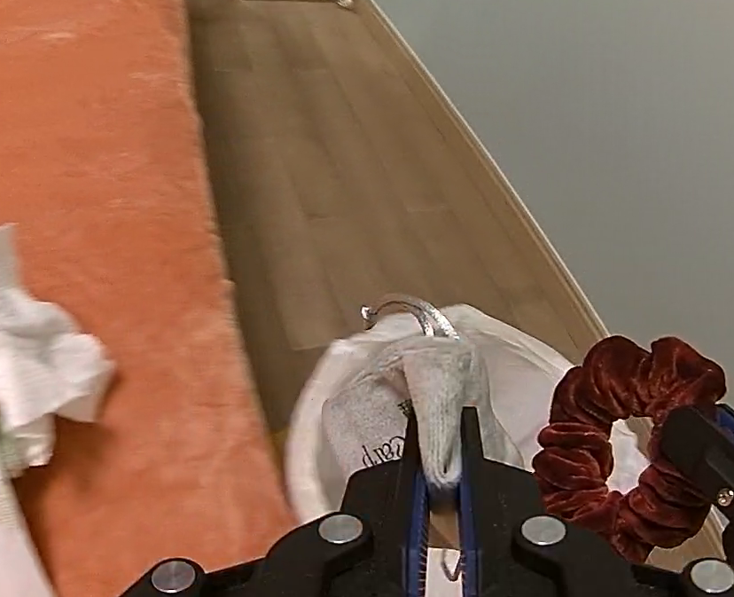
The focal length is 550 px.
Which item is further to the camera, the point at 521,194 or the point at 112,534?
the point at 521,194

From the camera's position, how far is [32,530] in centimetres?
26.0

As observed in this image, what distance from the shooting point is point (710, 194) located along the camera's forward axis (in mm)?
780

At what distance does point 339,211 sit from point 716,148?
767mm

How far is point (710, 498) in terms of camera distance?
0.388 ft

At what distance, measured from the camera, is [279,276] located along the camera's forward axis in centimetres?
102.7

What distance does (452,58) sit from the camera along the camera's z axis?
4.530 feet

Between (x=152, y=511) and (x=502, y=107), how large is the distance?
1.201 metres

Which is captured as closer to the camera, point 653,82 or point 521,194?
point 653,82

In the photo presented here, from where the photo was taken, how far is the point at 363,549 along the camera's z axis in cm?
7.8

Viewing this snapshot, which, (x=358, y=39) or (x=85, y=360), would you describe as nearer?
(x=85, y=360)

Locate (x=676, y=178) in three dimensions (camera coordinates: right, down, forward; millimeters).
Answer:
(544, -212, 838)

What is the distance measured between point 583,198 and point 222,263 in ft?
2.802

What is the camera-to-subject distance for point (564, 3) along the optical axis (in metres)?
0.983

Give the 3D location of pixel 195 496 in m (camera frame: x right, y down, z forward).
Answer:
(-0.107, 0.119, 0.306)

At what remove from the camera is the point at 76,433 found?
306mm

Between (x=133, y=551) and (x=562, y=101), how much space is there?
1109 mm
